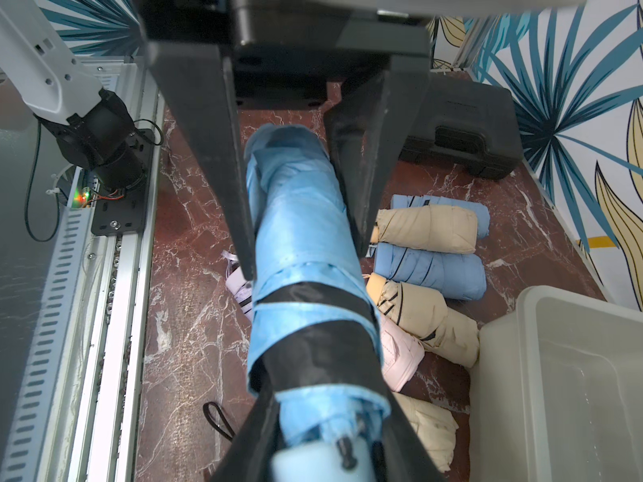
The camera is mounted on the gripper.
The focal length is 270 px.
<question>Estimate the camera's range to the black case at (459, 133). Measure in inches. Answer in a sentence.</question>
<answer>From where the picture was taken, the black case at (459, 133) is about 19.7 inches away.</answer>
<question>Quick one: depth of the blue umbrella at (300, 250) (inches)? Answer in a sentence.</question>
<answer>Seen from the camera, the blue umbrella at (300, 250) lies at a depth of 3.5 inches.</answer>
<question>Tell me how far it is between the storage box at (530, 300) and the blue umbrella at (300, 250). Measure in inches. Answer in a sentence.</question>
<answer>Between the storage box at (530, 300) and the blue umbrella at (300, 250), the distance is 11.6 inches.</answer>
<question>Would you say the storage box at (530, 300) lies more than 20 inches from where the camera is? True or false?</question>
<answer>False.</answer>
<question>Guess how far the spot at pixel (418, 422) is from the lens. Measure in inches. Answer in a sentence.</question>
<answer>The estimated depth of the spot at pixel (418, 422) from the camera is 11.7 inches.</answer>
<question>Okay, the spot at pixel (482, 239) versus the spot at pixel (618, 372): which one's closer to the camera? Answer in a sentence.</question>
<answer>From the camera's viewpoint, the closer of the spot at pixel (482, 239) and the spot at pixel (618, 372) is the spot at pixel (618, 372).</answer>
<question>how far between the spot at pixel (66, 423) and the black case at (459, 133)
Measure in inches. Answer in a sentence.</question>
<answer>Measured point to point, the spot at pixel (66, 423) and the black case at (459, 133) are 27.5 inches apart.</answer>
